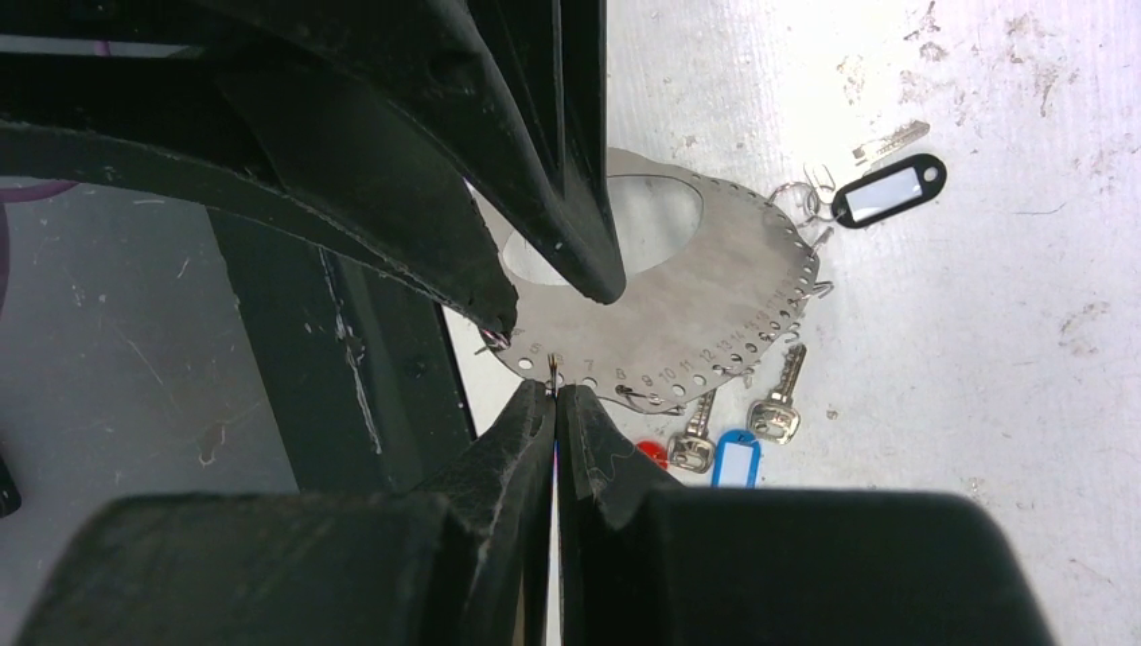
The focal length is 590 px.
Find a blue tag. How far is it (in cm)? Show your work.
Location: (739, 447)
Edge pixels: (716, 456), (759, 462)
Size in the image = sqrt((759 - 716)^2 + (462 - 456)^2) = 43 px
True size ≈ 2.2 cm
Distance from the camera = focal length * true size / size in the image = 590 * 2.2 / 43 = 30.2 cm
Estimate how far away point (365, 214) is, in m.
0.128
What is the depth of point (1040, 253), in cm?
25.4
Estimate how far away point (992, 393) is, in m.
0.270
